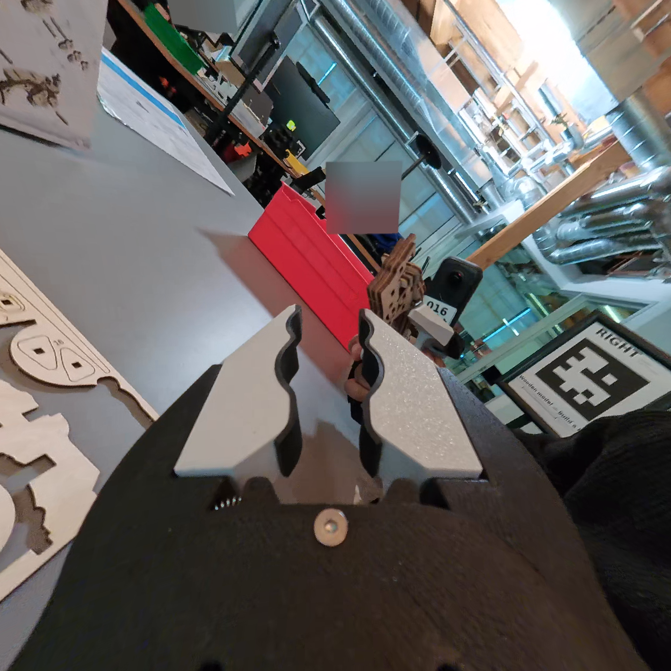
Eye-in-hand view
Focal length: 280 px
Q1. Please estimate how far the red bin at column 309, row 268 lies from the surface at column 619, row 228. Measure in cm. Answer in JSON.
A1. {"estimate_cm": 341.4}

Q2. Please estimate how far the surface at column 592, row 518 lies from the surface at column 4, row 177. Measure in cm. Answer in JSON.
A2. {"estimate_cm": 50.9}

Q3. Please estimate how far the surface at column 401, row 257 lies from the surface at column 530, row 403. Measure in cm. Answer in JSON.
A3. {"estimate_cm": 79.7}

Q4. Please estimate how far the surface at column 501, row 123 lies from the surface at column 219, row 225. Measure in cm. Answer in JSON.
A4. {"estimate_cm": 474.1}

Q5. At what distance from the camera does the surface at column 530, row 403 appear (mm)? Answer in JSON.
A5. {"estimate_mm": 744}

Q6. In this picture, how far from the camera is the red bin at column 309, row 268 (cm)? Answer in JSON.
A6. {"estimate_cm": 45.7}

